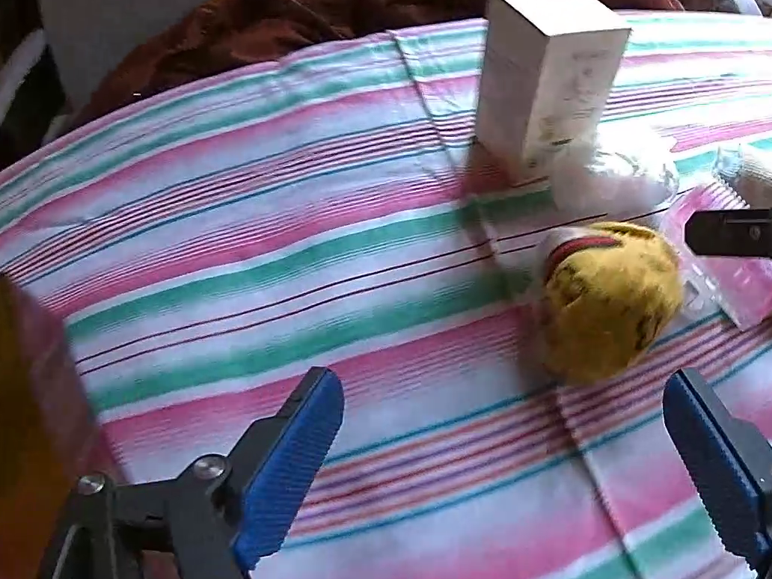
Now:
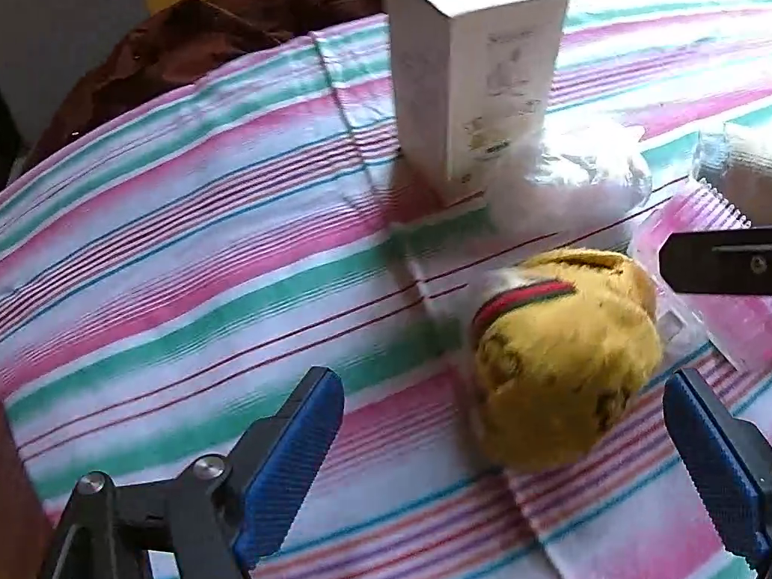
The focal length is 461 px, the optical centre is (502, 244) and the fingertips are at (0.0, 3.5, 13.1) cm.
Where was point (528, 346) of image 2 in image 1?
[591, 275]
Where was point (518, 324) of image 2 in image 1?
[583, 259]
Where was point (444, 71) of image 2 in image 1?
[535, 77]
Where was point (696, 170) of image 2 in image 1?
[715, 176]
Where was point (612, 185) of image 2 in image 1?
[650, 179]
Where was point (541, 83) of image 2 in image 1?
[601, 95]
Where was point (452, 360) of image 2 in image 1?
[518, 302]
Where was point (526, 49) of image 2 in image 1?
[596, 68]
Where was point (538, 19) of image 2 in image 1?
[609, 45]
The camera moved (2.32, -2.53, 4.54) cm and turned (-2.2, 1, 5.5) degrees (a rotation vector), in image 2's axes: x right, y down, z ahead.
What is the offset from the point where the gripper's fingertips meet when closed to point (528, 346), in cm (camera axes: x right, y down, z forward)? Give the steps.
Same point in image 1: (591, 275)
Lens distortion: small
With the camera's turn undone = (591, 275) rotated by (2.2, -1, -5.5) degrees = (584, 249)
Parallax in y = 249 - 346 = -97 px
Pixels from centre = 249 - 244 = 5 px
Depth = (focal length * move down - pixels from centre * move ahead) / parallax = (461 * (-2.53) - 5 * 4.54) / (-97) = (-1166.33 - 22.7) / (-97) = -1189.03 / (-97) = 12.3 cm
Right of the camera = (x - centre x) * depth / focal length = (528 - 502) * 12.3 / 461 = 0.7 cm
Down from the camera = (y - centre y) * depth / focal length = (346 - 244) * 12.3 / 461 = 2.7 cm
Offset = (right, down, depth) - fingertips = (0.7, 2.7, 12.3) - (0.0, 3.5, 13.1) = (0.7, -0.8, -0.8) cm
If I closed now, would that point be between the fingertips? yes
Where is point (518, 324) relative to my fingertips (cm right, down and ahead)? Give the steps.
Same point in image 1: (583, 259)
Lens distortion: small
With the camera's turn undone = (583, 259) rotated by (2.2, -1, -5.5) degrees = (575, 234)
Parallax in y = 234 - 324 = -90 px
Pixels from centre = 234 - 244 = -10 px
Depth = (focal length * move down - pixels from centre * move ahead) / parallax = (461 * (-2.53) - (-10) * 4.54) / (-90) = (-1166.33 - (-45.4)) / (-90) = -1120.93 / (-90) = 12.5 cm
Right of the camera = (x - centre x) * depth / focal length = (518 - 502) * 12.5 / 461 = 0.4 cm
Down from the camera = (y - centre y) * depth / focal length = (324 - 244) * 12.5 / 461 = 2.2 cm
Offset = (right, down, depth) - fingertips = (0.4, 2.2, 12.5) - (0.0, 3.5, 13.1) = (0.4, -1.3, -0.6) cm
If I closed now, would that point be between the fingertips? maybe
